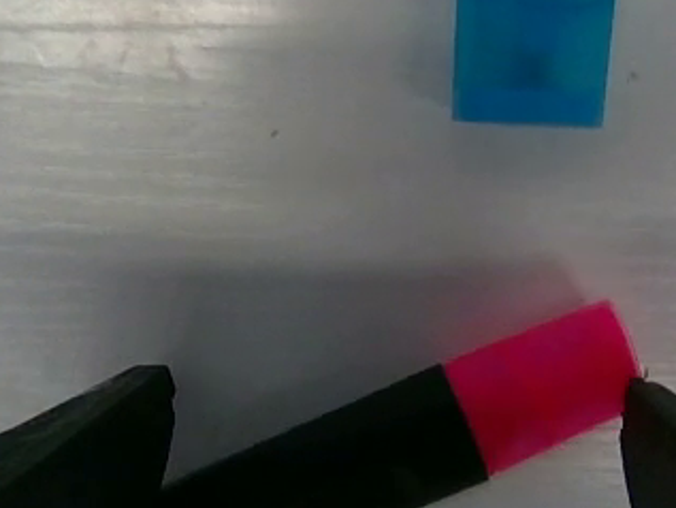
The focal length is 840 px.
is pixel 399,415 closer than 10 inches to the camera yes
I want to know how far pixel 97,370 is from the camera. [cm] 15.6 centimeters
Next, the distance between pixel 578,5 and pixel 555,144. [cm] 2.6 centimeters
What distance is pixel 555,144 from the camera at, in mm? 149 millimeters
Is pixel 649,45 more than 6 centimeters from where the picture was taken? yes
